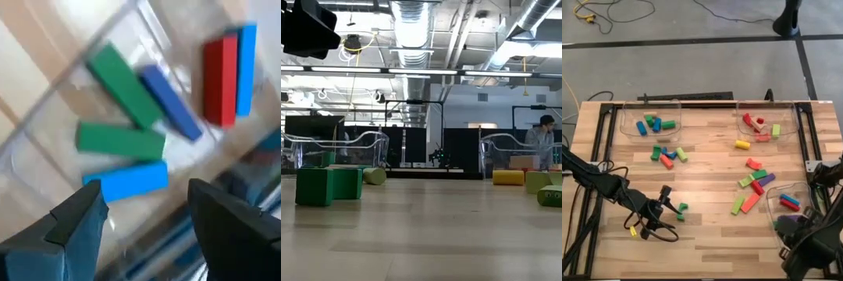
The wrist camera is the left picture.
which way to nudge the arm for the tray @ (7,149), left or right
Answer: The tray @ (7,149)? left.
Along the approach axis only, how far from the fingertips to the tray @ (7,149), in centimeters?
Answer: Close to 9.9 cm.
